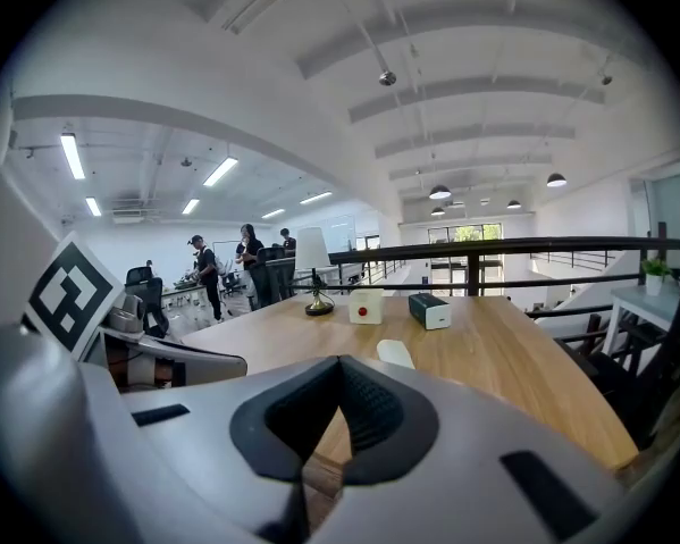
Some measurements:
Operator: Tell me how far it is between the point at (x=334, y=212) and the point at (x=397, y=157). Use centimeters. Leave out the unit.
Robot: 254.7
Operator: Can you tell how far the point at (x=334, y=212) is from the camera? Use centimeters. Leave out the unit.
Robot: 547.1
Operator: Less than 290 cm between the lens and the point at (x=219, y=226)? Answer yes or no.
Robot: No
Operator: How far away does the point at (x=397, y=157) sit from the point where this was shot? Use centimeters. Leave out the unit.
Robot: 385.6
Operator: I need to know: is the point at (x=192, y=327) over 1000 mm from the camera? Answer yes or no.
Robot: Yes
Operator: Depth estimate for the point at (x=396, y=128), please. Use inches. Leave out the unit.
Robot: 117.8
